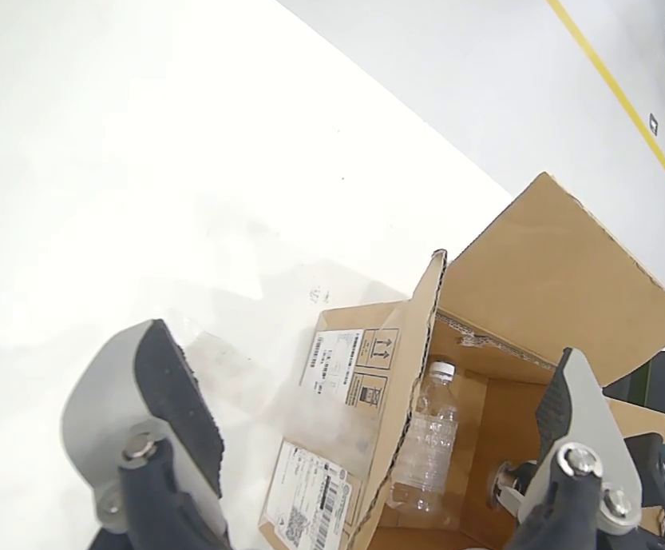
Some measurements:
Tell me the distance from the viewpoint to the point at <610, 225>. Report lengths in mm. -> 2079 mm
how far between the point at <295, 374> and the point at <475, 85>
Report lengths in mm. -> 1582 mm
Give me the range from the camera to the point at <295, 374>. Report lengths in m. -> 0.403 m
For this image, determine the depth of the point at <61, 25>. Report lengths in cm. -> 34.7 cm
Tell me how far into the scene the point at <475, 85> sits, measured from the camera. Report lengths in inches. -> 62.2 in
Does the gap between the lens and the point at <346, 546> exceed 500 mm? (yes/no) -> no
